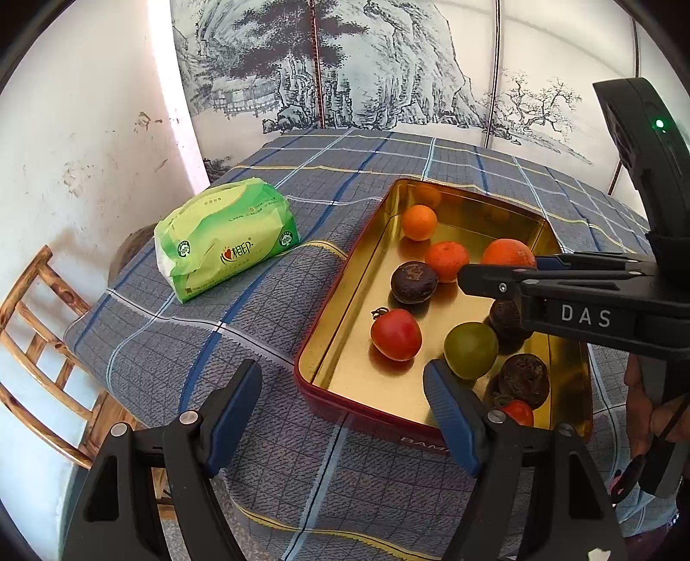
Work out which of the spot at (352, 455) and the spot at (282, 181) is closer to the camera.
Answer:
The spot at (352, 455).
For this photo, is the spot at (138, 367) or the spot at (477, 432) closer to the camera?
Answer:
The spot at (477, 432).
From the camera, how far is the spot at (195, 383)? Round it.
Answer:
15 centimetres.
